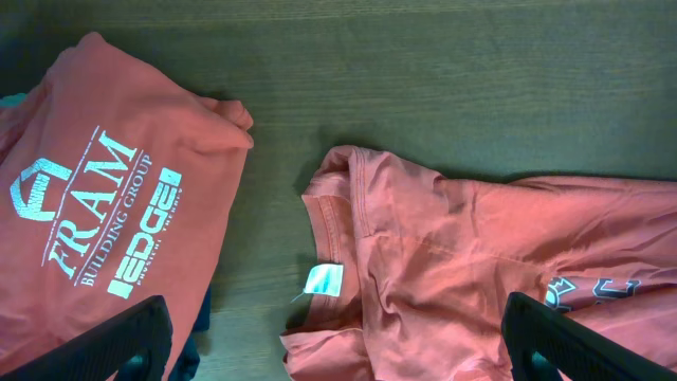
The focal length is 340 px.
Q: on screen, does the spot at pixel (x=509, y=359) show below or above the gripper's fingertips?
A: below
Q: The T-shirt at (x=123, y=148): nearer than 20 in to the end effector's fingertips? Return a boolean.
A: true
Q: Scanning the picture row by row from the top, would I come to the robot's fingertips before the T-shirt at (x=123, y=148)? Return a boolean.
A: false
